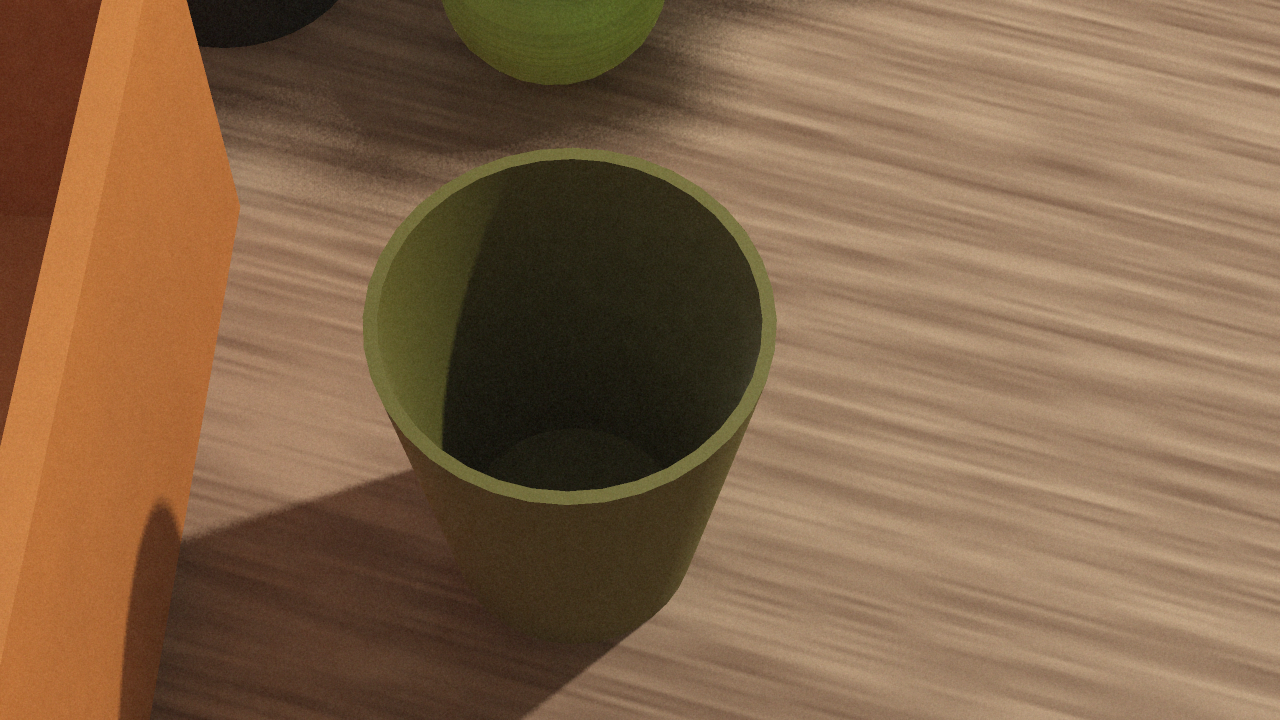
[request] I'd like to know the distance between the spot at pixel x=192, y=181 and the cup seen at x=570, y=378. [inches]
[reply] 4.1 inches
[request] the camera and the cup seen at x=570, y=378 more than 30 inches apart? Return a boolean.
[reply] false
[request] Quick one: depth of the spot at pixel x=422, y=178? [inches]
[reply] 23.2 inches
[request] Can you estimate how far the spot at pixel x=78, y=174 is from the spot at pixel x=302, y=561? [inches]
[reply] 5.1 inches
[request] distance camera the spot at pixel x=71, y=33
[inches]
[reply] 19.9 inches
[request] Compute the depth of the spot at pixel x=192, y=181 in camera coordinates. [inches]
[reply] 20.6 inches
